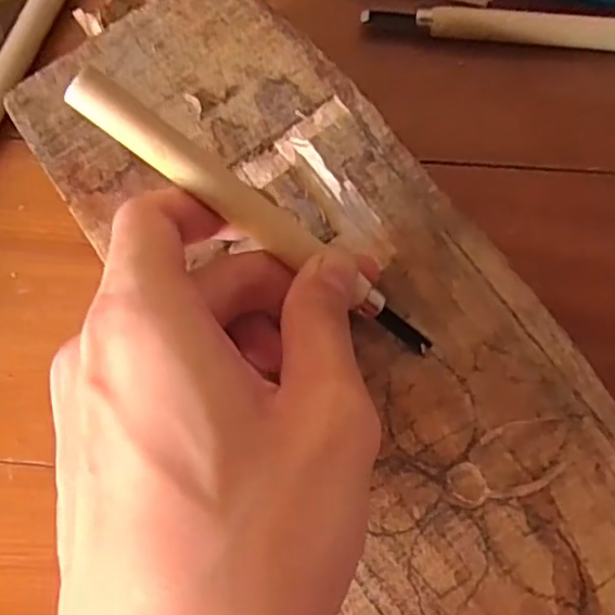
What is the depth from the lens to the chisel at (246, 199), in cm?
19.7
